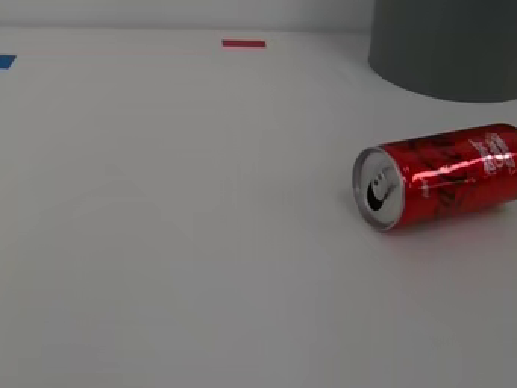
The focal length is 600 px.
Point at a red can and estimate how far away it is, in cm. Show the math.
Pixel: (464, 172)
Edge pixels: (436, 135), (452, 215)
Size in the image = sqrt((452 - 436)^2 + (215 - 135)^2) = 82 px
Real size: about 5.0 cm
Distance = focal length * real size / size in the image = 600 * 5.0 / 82 = 36.6 cm
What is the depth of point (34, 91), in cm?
53.5
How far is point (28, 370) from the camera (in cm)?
29.1
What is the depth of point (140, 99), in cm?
52.3
